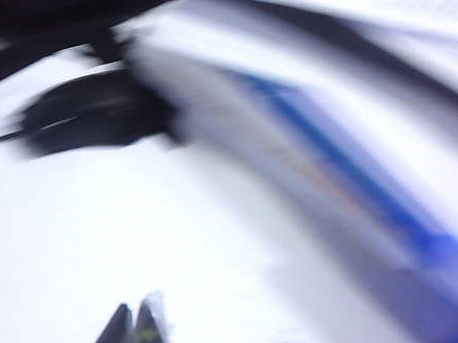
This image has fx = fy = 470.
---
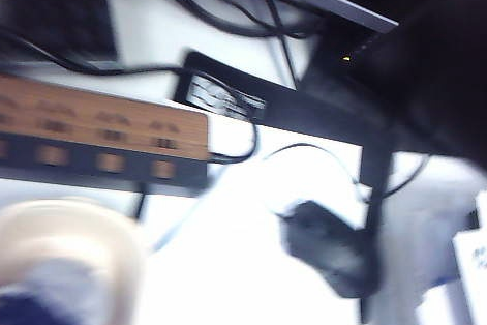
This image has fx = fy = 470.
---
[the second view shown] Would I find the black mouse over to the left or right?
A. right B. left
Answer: A
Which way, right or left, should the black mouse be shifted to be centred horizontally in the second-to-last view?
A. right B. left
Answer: A
